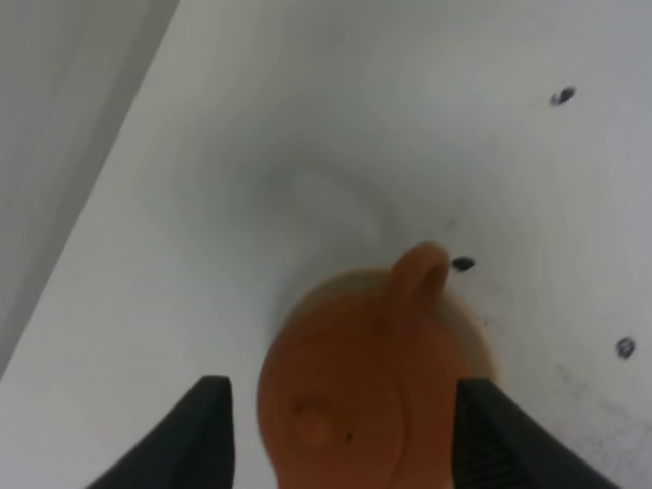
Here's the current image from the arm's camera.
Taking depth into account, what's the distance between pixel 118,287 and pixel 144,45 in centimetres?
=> 12.7 cm.
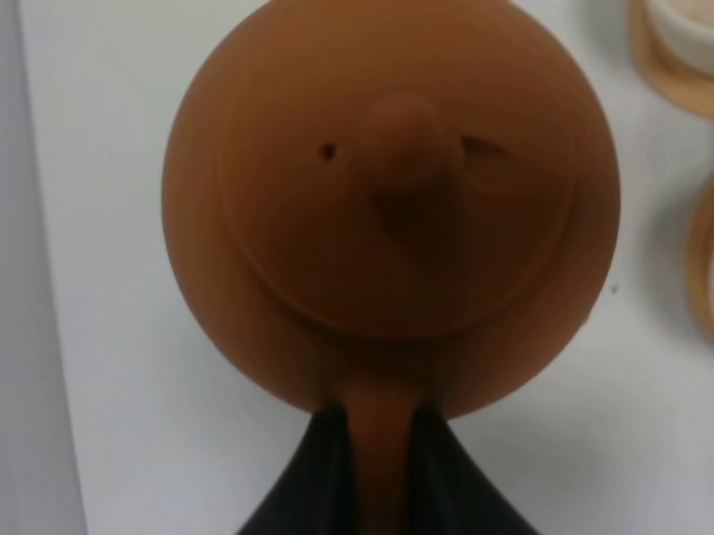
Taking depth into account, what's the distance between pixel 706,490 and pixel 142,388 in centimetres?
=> 23.1 cm.
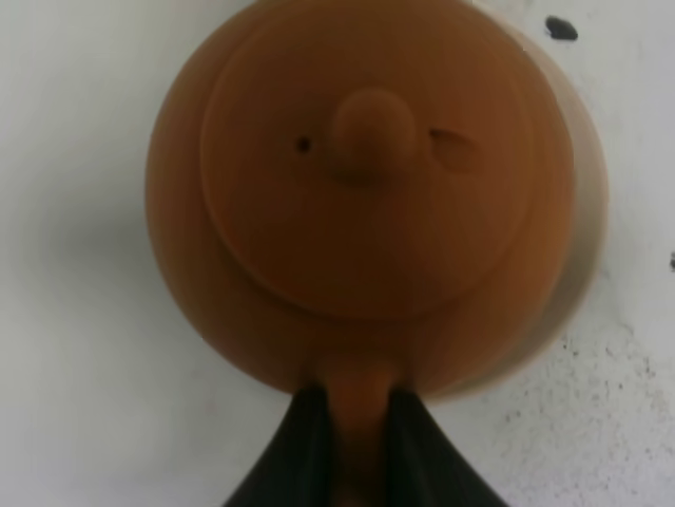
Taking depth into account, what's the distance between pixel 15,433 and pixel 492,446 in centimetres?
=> 10.8 cm.
